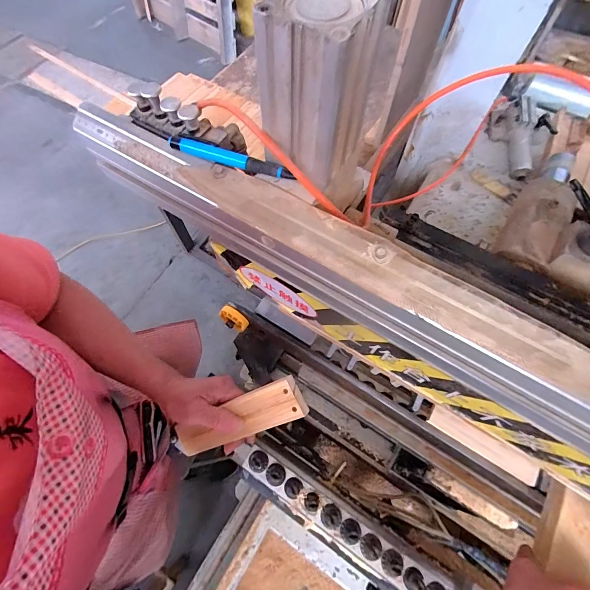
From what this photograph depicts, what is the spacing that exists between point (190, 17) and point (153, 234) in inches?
60.67

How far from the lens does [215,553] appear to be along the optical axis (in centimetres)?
94.9

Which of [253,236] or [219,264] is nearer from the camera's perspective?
[253,236]

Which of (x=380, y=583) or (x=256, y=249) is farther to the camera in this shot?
(x=380, y=583)

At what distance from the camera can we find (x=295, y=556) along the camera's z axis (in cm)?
112.9

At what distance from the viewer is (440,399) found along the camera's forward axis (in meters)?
0.37

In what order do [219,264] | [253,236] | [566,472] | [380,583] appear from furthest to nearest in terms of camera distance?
[219,264], [380,583], [566,472], [253,236]

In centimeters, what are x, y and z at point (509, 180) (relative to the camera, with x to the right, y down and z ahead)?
(45.5, -24.6, 73.0)

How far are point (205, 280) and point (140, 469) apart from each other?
1.11m

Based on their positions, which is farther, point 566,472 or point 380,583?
point 380,583

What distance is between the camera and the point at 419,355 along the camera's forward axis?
12.46 inches

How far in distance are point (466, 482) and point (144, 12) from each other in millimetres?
2872

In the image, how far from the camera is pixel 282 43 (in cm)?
20.6

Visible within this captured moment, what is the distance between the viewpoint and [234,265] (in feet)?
1.29

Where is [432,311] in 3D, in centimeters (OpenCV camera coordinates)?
(9.9, 1.1, 25.2)

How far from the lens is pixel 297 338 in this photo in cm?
49.4

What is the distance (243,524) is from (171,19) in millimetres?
2761

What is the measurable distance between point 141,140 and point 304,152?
0.16m

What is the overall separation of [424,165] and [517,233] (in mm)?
363

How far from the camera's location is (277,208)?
0.28m

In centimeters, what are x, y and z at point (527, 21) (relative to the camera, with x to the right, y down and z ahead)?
(35.9, -42.7, 52.1)

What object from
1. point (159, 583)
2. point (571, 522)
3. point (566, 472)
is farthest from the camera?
point (159, 583)

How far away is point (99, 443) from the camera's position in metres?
0.27
